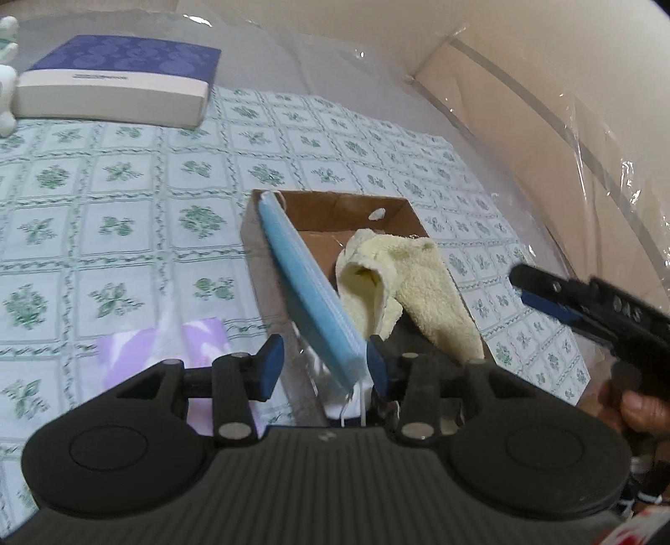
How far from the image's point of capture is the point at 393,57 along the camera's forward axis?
1.269 m

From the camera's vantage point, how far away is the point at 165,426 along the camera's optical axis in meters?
0.055

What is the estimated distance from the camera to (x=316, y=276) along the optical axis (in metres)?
0.221

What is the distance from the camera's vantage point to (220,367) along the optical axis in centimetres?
9.0

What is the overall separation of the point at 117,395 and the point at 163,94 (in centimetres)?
42.8

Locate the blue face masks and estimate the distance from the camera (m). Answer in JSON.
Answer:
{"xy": [308, 298], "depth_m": 0.217}

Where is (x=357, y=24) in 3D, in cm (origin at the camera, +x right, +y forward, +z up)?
(13.4, 106.6, 105.7)

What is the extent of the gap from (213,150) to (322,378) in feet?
1.082

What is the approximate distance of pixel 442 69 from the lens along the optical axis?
1269 millimetres

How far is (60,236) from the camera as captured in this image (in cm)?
23.1

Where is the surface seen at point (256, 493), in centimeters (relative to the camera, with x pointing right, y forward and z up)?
(-1.2, 4.1, -3.8)

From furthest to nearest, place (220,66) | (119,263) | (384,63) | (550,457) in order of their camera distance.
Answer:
(384,63)
(220,66)
(119,263)
(550,457)

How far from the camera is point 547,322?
574 millimetres

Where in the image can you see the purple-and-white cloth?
(168,348)

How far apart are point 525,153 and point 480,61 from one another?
20.55 inches

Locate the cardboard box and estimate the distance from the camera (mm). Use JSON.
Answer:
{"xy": [335, 210], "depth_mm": 364}

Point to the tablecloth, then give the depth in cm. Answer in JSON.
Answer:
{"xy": [126, 210], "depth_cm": 28.5}

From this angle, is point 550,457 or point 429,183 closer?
point 550,457

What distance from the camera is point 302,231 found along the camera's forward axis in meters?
0.371

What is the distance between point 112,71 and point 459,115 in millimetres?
1363

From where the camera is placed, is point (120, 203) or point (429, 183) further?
point (429, 183)
